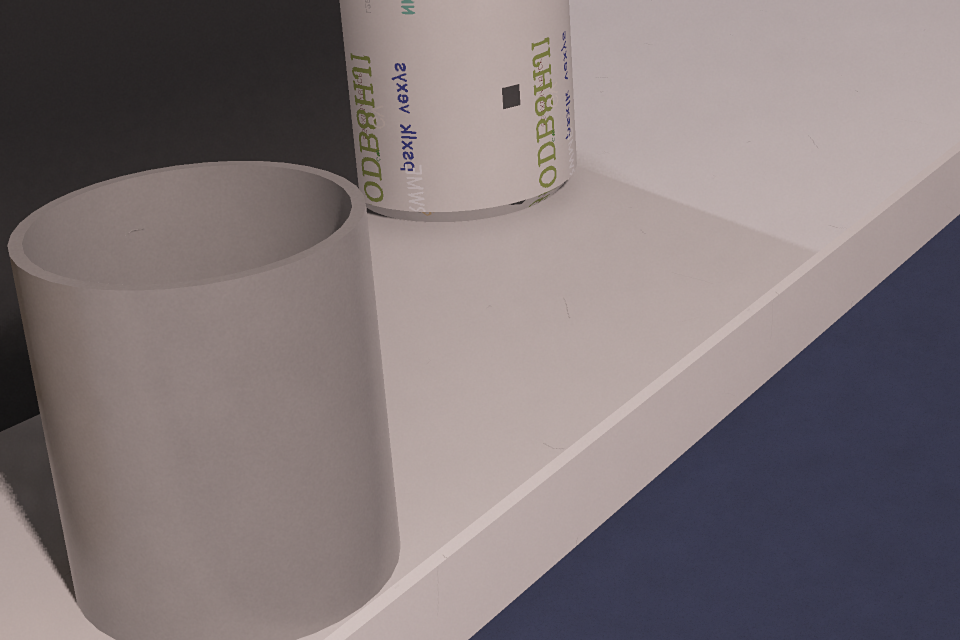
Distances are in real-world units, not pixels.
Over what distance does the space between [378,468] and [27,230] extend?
0.092 metres

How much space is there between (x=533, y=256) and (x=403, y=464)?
0.140 meters

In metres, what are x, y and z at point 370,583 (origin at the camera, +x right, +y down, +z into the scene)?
(-0.024, 0.059, 0.384)

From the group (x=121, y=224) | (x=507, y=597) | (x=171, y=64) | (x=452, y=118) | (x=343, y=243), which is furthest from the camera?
(x=452, y=118)

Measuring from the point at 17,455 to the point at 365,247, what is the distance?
14.6 cm

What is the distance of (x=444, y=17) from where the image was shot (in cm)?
56.2

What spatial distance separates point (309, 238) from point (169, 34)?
115 millimetres

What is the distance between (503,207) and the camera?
0.594 m

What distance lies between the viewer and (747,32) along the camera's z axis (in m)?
0.795

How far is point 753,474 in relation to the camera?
1822mm

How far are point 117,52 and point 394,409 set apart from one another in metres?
0.124

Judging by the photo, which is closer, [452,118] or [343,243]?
[343,243]

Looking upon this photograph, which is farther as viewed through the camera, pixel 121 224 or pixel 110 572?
pixel 121 224

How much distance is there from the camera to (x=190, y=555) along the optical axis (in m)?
0.360

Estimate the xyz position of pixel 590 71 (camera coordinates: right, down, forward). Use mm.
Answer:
(48, -109, 755)

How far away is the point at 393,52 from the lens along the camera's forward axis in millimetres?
570

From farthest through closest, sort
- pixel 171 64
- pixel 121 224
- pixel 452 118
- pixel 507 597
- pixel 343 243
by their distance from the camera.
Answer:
pixel 452 118 → pixel 171 64 → pixel 507 597 → pixel 121 224 → pixel 343 243

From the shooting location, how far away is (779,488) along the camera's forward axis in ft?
5.879

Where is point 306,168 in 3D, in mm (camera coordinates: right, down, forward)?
(-40, -35, 395)

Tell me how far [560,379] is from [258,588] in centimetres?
14.0

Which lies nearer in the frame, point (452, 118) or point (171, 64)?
point (171, 64)

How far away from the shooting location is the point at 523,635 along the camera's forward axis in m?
1.582

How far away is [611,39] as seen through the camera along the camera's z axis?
80.0 centimetres
